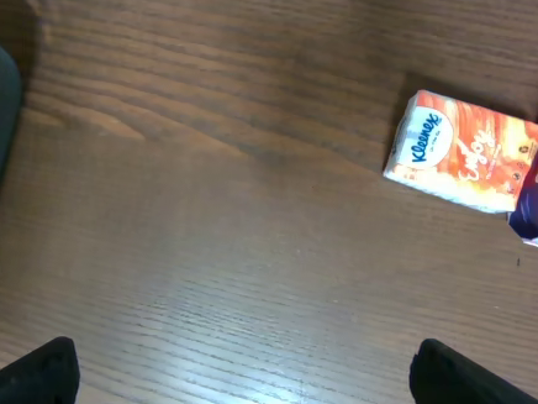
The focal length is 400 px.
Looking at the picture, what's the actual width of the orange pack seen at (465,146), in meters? Roughly 0.075 m.
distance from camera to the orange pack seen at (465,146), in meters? Roughly 0.229 m.
